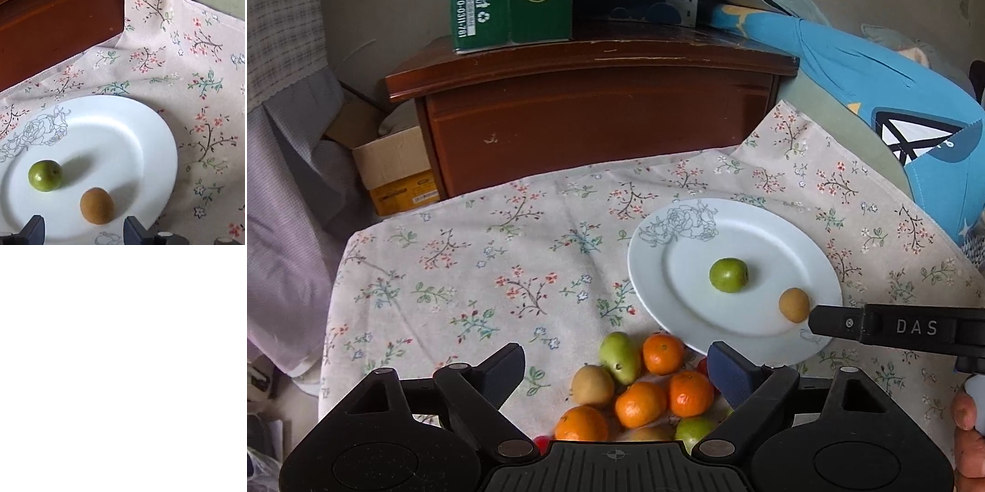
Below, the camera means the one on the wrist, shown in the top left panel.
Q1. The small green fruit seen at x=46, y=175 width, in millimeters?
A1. 32 mm

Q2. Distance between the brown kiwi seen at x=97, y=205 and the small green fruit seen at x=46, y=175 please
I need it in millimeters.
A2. 62 mm

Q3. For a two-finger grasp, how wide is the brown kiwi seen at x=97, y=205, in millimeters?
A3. 25 mm

